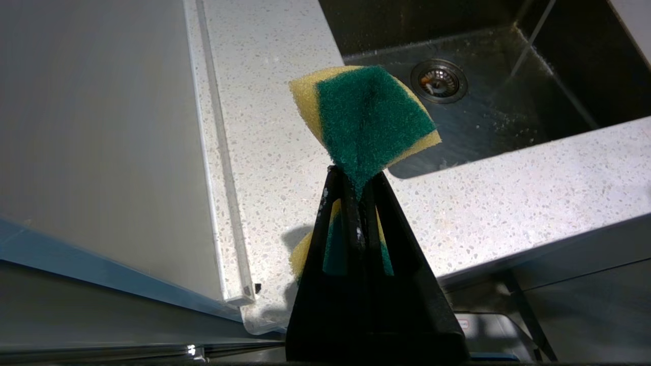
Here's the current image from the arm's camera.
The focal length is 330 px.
Q: For this image, determine the depth of the spot at (601, 166). Answer in cm.
A: 34.0
Q: Do you think the spot at (263, 197) or the spot at (258, 93) is closer to the camera?
A: spot at (263, 197)
Q: From where this photo was taken, how far away is the spot at (269, 35)? Answer in cm.
A: 41.8
